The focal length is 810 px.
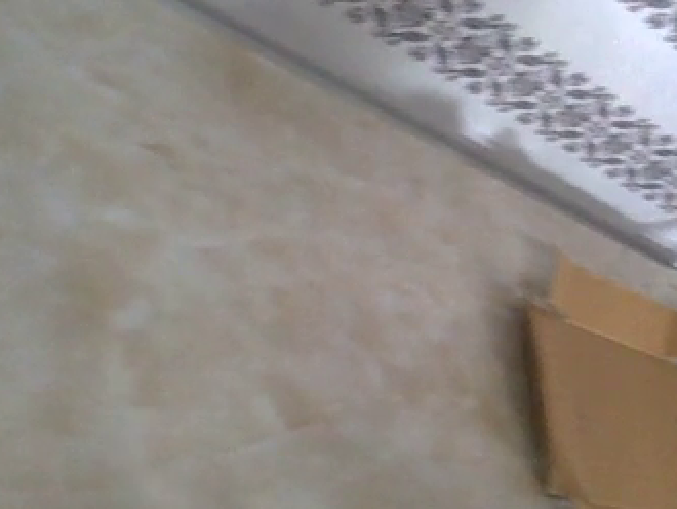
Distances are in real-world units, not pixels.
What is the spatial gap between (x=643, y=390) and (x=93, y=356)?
0.47 meters

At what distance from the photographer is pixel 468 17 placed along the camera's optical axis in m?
0.58

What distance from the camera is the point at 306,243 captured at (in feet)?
1.69

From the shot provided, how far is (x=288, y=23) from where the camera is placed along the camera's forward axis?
0.59 m

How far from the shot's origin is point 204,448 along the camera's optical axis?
0.41m

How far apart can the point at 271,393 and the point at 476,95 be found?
0.32m

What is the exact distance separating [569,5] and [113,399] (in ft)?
1.34

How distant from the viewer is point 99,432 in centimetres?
38.3

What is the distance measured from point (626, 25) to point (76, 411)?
45.9 cm

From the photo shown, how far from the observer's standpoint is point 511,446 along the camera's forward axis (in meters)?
0.55

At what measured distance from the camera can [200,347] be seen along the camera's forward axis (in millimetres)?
435

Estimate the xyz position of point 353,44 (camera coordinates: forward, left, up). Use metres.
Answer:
(0.604, -0.012, 0.155)

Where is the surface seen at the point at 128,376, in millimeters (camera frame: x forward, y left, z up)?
(404, 102, -60)

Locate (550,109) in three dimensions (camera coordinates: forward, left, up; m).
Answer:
(0.660, -0.176, 0.120)

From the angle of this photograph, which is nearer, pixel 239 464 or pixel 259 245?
pixel 239 464

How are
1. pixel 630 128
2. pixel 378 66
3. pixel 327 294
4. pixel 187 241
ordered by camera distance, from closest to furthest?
pixel 187 241, pixel 327 294, pixel 378 66, pixel 630 128

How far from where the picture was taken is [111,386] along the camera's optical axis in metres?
0.40

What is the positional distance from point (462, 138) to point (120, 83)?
0.31m

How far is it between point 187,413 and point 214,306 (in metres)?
0.07

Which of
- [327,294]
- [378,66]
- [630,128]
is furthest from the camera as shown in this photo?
[630,128]

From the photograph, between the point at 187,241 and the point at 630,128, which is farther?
the point at 630,128

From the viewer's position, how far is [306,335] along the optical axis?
1.581 ft

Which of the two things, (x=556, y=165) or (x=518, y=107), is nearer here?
(x=518, y=107)
